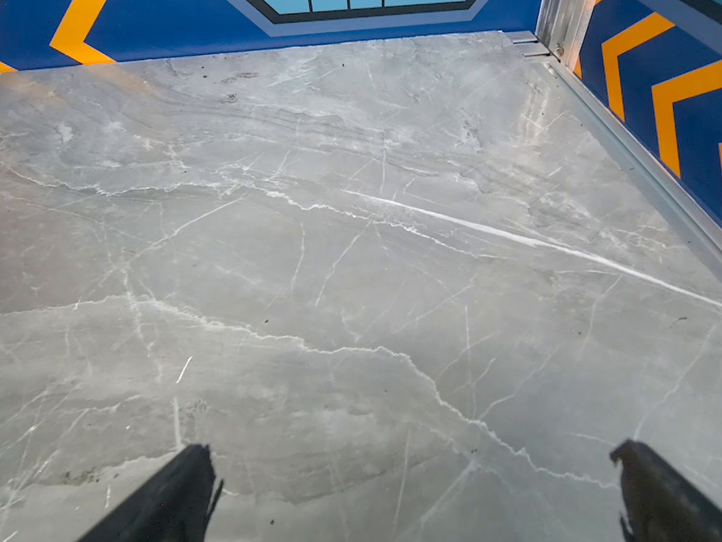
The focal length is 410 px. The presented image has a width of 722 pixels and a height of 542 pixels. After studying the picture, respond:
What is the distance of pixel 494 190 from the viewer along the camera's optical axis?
0.847 ft

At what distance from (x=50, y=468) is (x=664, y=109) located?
45.4cm

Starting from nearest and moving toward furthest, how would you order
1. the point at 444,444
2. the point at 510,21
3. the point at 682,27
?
the point at 444,444 → the point at 682,27 → the point at 510,21

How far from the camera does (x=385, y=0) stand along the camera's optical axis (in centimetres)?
39.9

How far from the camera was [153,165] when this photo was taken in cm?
29.1

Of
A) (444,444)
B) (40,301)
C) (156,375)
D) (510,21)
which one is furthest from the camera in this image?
(510,21)

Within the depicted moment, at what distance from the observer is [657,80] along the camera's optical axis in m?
0.319

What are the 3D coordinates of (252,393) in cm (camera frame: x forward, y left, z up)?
(19.3, 4.5, -4.9)

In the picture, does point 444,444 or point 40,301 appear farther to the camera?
point 40,301

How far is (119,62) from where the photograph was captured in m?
0.380

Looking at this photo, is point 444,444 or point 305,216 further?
point 305,216

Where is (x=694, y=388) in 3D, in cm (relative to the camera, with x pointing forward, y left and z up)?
(17.4, -15.4, -5.1)

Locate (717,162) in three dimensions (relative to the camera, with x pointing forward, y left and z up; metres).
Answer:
(0.280, -0.279, 0.079)

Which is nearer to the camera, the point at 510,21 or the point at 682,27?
the point at 682,27

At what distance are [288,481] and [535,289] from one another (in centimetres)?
14.4

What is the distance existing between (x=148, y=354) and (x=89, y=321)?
3.8 centimetres

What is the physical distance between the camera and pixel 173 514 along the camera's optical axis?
9.1cm

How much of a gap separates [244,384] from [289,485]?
46 mm

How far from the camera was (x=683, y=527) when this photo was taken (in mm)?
69

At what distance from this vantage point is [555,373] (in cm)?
18.5

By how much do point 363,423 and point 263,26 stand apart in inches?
14.78

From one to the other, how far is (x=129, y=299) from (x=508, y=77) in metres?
0.322

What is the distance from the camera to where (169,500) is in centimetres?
9.0
